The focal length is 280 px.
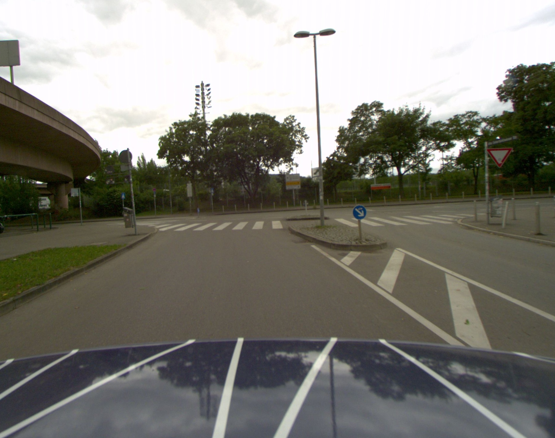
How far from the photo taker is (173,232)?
1367 cm

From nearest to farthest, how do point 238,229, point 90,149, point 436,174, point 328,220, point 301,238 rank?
point 301,238
point 238,229
point 328,220
point 90,149
point 436,174

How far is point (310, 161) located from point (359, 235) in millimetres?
37206

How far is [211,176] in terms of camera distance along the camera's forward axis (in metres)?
39.1

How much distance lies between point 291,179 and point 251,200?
7627 mm

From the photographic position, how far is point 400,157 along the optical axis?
37032 millimetres

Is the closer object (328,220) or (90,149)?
(328,220)

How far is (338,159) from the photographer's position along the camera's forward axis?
36.6 meters

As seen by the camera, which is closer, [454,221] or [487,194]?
[454,221]

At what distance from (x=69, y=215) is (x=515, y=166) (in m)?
60.5

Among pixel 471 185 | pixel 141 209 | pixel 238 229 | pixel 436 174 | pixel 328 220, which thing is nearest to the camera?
pixel 238 229

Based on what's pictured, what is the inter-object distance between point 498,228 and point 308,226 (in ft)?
23.9

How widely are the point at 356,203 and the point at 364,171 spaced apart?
5.89 m

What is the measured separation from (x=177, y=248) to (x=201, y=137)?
2838cm

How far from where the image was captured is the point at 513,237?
9.30 m

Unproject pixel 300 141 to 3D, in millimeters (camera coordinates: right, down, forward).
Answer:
(3127, -11391, 40318)

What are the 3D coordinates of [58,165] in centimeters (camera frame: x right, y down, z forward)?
(-2544, -616, 2860)

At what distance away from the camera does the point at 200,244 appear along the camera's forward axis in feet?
32.5

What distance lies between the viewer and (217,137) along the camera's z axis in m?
33.3

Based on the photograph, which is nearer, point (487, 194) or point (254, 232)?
point (254, 232)

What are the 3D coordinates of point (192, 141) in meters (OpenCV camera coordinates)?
(-11.52, -10.35, 35.06)

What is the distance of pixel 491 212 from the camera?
1133 cm

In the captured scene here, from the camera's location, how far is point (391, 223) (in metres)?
14.9
